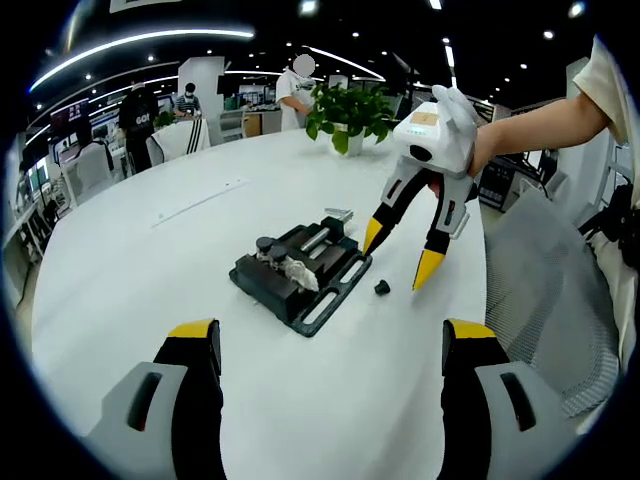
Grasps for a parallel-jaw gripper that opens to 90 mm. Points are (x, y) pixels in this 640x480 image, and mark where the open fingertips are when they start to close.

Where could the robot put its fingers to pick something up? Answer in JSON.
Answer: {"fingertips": [[379, 279], [385, 300]]}

